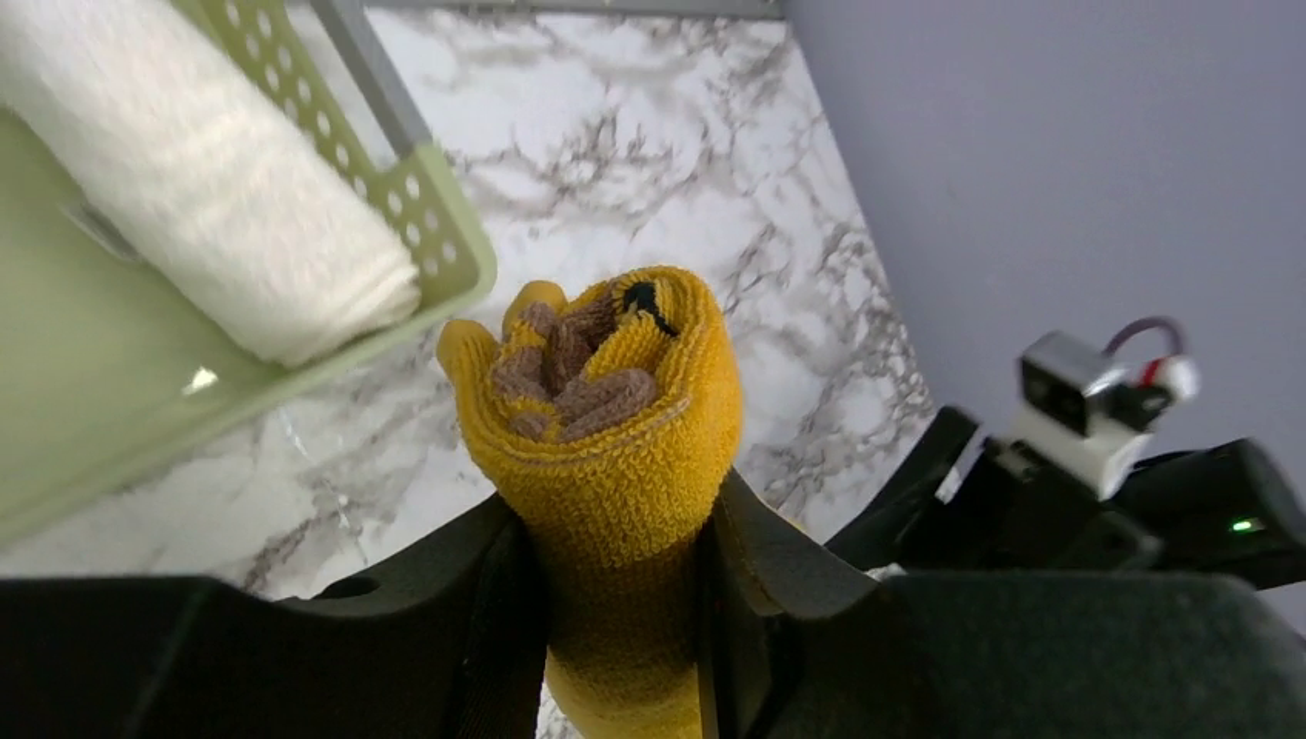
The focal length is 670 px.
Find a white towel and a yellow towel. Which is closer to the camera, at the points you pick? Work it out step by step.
White towel: at (179, 147), depth: about 21.5 cm
Yellow towel: at (601, 404), depth: about 10.0 cm
Depths: 10.0 < 21.5
Answer: yellow towel
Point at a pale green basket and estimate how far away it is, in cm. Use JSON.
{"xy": [111, 347], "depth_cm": 24.7}
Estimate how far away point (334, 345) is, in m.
0.24
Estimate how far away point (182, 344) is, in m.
0.26
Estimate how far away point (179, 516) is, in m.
0.25
